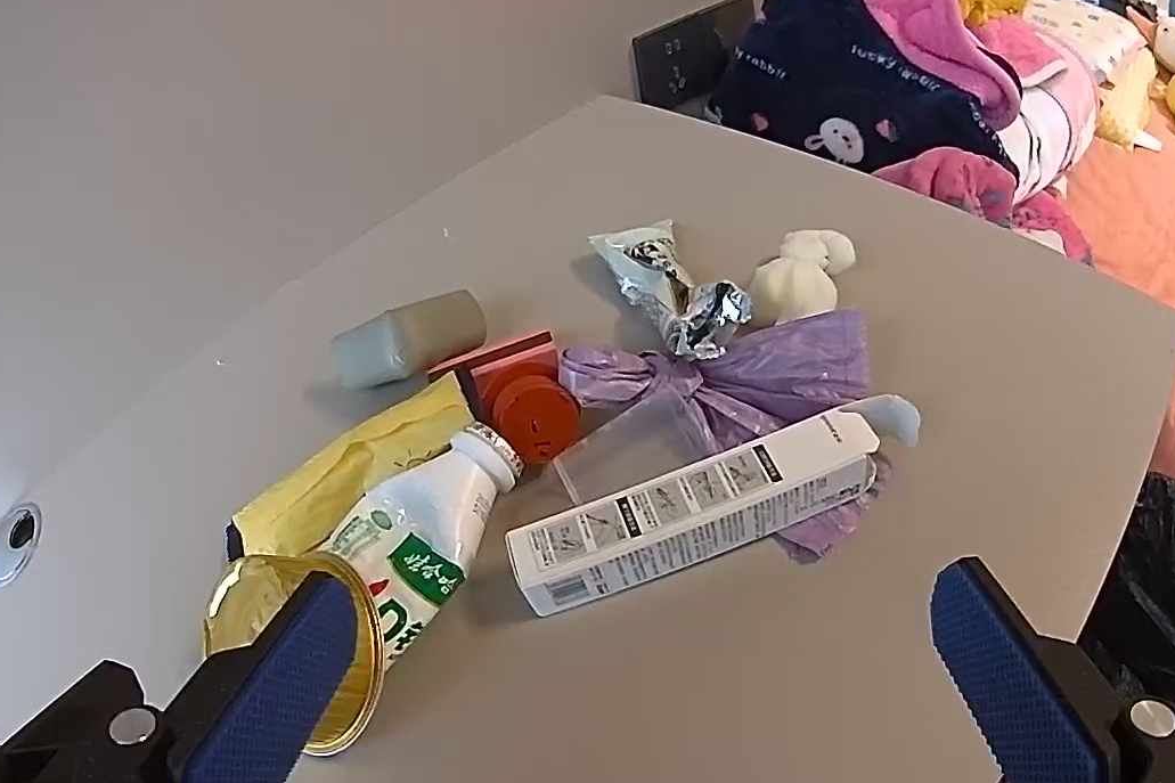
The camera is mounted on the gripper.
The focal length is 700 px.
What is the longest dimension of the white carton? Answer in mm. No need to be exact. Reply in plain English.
Looks like 147 millimeters.
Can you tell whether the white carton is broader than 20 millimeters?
yes
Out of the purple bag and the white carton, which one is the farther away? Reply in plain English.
The more distant is the purple bag.
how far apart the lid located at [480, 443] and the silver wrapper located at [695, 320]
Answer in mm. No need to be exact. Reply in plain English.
The distance is about 110 millimeters.
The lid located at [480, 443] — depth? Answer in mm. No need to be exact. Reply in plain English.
Approximately 274 millimeters.
